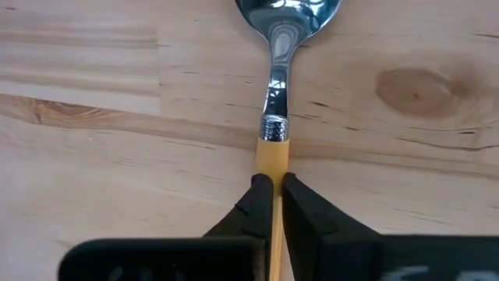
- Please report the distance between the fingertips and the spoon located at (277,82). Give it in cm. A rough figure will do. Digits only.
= 4
